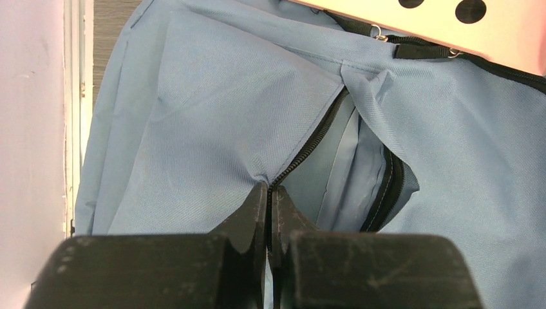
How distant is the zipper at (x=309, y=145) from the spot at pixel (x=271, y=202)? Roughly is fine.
66 millimeters
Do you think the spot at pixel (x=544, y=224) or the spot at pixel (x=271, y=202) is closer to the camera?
the spot at pixel (x=271, y=202)
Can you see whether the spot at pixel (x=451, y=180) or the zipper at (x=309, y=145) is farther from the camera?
the spot at pixel (x=451, y=180)
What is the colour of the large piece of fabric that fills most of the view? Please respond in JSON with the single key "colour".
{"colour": "light greyish blue"}
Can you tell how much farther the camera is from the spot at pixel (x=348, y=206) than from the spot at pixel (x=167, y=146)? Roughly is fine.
32 millimeters
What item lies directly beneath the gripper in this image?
A fabric item with zippers lies directly beneath the gripper.
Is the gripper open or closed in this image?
The gripper is closed.
